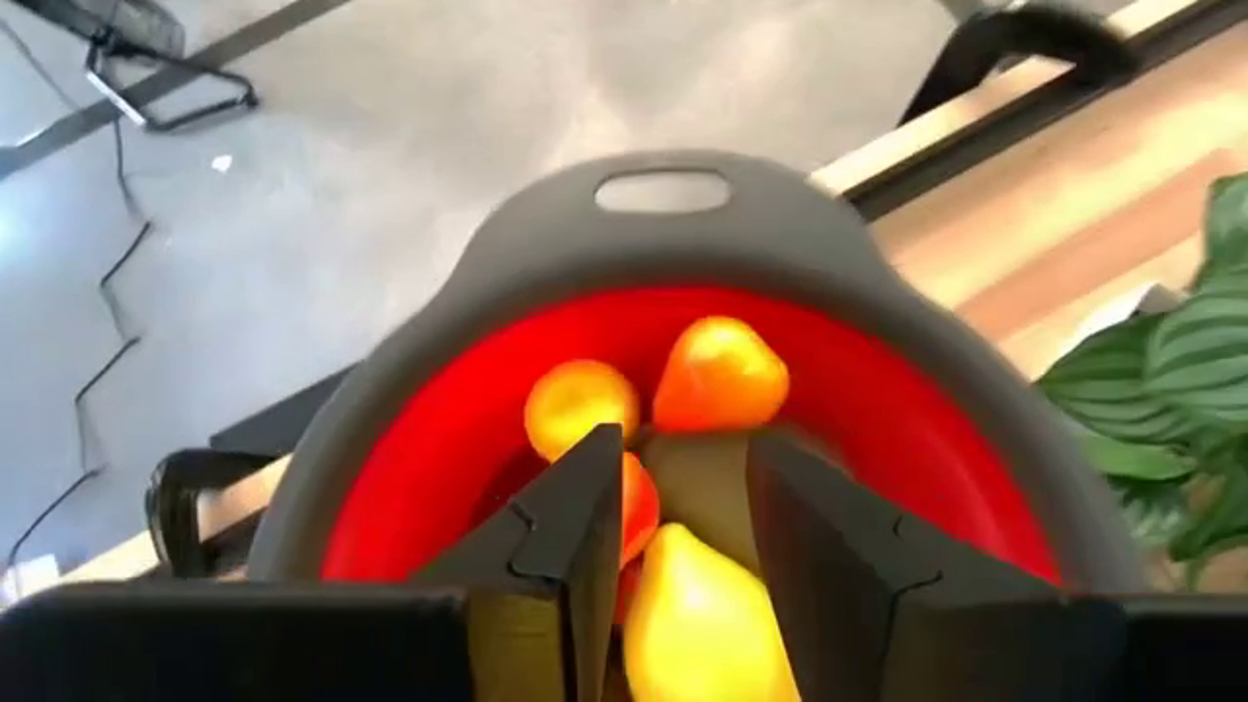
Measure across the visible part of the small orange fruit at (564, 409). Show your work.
Real span ≈ 3.0 cm
Edge pixels: (525, 422), (633, 389)
Span in pixels = √((633 − 525)² + (422 − 389)²) = 113 px
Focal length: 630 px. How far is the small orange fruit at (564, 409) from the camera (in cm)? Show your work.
Depth = focal length × real span / span in pixels = 630 × 3.0 / 113 = 16.7 cm
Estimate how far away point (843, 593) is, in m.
0.07
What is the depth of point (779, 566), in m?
0.09
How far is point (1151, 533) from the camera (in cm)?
23.5
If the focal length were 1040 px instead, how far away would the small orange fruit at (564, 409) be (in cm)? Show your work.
Depth = focal length × real span / span in pixels = 1040 × 3.0 / 113 = 27.6 cm
